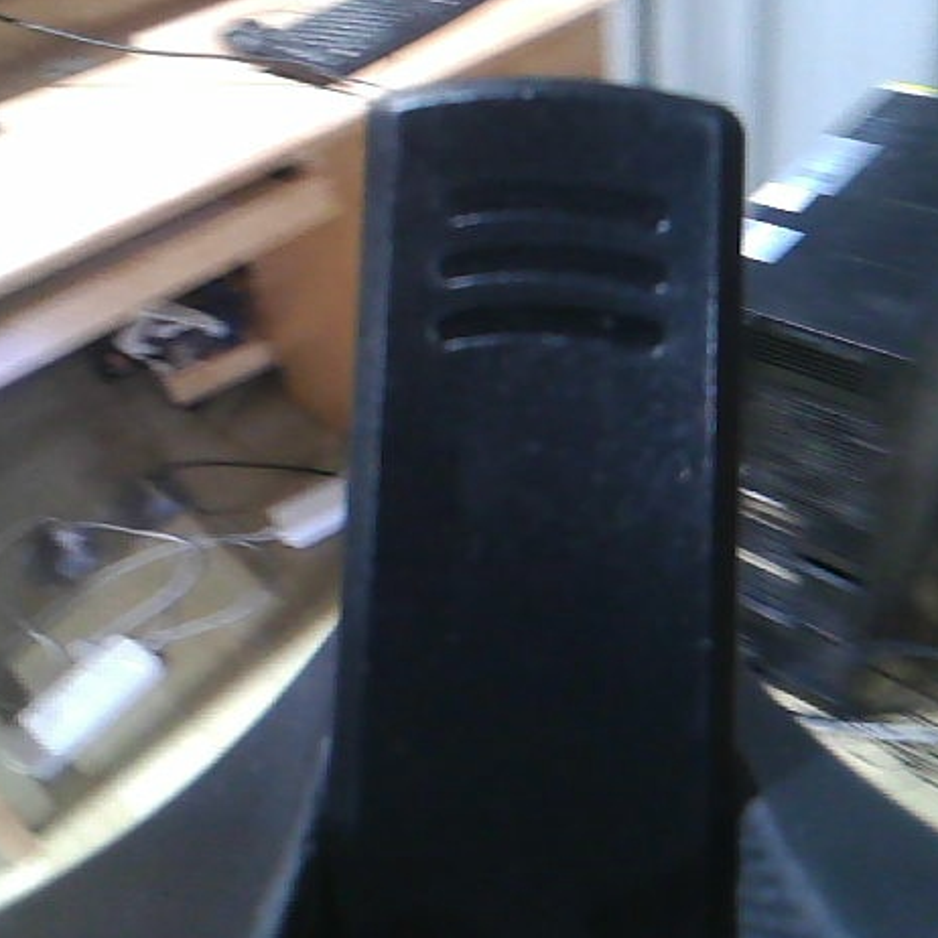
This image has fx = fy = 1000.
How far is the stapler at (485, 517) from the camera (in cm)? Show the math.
Real span ~ 3.3 cm
Opposite edges: (349, 516), (731, 520)
Span in pixels = sqrt((731 - 349)**2 + (520 - 516)**2) = 382 px
Distance from the camera = focal length * real span / span in pixels = 1000 * 3.3 / 382 = 8.6 cm
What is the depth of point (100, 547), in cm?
168.6
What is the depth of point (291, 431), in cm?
183.8
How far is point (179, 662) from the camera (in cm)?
148.3
